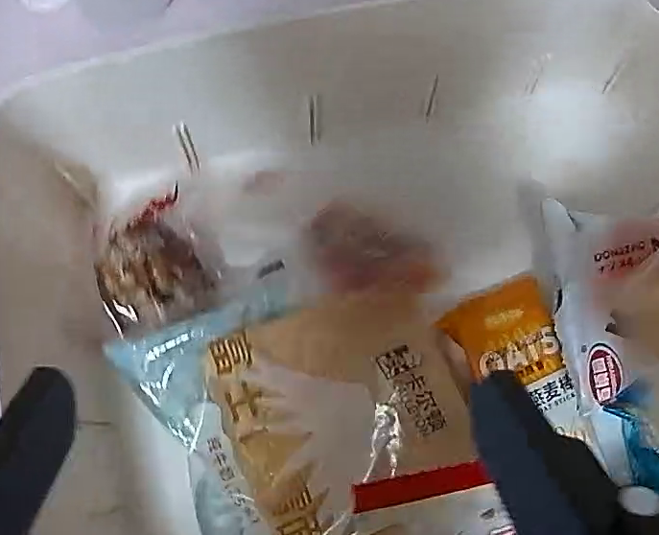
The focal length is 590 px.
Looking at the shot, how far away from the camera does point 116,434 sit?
23.4 cm

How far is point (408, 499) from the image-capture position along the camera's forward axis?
17.9 cm

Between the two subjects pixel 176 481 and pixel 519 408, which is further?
pixel 176 481

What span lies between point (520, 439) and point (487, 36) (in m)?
0.200

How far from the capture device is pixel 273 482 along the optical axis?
0.638ft

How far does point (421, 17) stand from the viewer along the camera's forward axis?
219 millimetres

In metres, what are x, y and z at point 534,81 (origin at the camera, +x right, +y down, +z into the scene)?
(0.108, -0.093, 0.281)

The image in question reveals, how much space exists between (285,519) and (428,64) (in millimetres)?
194

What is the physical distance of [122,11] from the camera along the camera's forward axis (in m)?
0.293

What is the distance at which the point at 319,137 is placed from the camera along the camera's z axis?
11.06 inches

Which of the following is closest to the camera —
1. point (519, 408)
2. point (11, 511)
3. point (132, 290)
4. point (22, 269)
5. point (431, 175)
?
point (11, 511)

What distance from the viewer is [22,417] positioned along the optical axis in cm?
8.3

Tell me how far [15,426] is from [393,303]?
17.4 centimetres

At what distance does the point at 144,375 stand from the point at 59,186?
0.092 m

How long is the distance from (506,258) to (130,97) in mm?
182

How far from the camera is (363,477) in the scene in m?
0.197

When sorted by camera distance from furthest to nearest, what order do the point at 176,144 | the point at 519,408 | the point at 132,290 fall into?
the point at 176,144, the point at 132,290, the point at 519,408

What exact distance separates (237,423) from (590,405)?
13.4 centimetres

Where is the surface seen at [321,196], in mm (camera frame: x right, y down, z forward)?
(-3, -33, 276)

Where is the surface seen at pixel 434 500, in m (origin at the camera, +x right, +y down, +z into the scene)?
(0.035, 0.076, 0.181)

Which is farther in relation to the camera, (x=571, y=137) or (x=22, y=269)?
(x=571, y=137)

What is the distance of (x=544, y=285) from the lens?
0.262 meters
